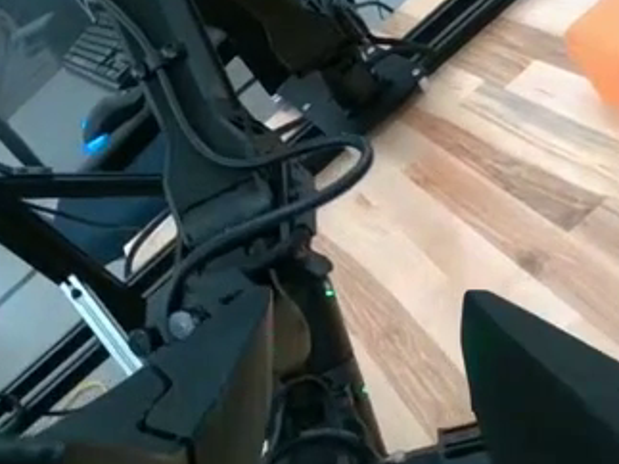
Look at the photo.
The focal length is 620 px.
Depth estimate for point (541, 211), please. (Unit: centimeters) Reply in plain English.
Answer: From the lens, point (541, 211) is about 50.0 cm away.
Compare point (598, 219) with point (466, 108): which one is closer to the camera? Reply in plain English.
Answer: For point (598, 219) versus point (466, 108), closer to the camera is point (598, 219).
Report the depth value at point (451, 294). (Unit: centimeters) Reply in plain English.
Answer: The estimated depth of point (451, 294) from the camera is 50.2 cm.
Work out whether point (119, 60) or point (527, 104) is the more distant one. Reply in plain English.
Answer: Comparing point (119, 60) with point (527, 104), the object at greater depth is point (119, 60).
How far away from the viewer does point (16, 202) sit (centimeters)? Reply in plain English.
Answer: The distance between the camera and point (16, 202) comes out to 60.3 cm.
